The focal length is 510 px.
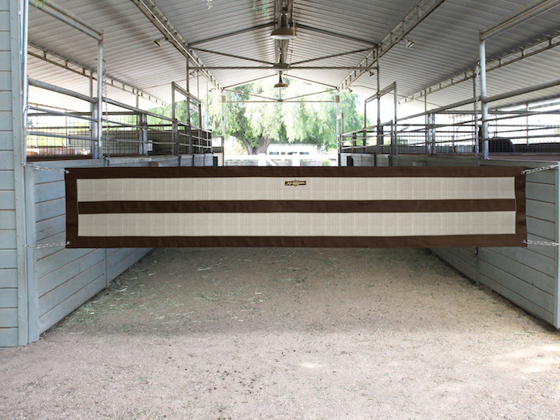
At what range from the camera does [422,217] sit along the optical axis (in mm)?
3801

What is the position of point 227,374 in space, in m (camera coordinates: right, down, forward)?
(-0.34, 1.05, 3.28)

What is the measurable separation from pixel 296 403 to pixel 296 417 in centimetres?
17

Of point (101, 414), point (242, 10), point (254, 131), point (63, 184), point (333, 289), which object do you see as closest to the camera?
point (101, 414)

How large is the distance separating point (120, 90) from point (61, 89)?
12.6m

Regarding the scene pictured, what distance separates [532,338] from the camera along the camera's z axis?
149 inches

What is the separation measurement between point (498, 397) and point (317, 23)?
10314mm

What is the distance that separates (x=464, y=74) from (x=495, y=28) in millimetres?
9744

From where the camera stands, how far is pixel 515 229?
3835mm

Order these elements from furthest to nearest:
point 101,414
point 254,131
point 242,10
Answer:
point 254,131 > point 242,10 > point 101,414

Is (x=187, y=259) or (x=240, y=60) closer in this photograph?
(x=187, y=259)

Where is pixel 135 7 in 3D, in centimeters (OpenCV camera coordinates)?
(-251, -351, 894)

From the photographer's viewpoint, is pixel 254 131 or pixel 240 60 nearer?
pixel 240 60

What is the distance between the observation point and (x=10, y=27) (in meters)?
3.68

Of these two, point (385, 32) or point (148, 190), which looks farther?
point (385, 32)

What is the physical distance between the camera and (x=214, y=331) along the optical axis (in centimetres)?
409

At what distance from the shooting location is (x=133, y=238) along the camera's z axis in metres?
3.88

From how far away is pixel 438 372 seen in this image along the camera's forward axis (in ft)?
10.6

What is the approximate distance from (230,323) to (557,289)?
2555mm

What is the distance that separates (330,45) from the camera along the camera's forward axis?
13665 mm

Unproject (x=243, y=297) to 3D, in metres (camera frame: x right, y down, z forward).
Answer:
(-0.36, 0.86, 5.03)

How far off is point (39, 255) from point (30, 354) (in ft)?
2.43

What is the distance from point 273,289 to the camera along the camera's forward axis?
5308 mm
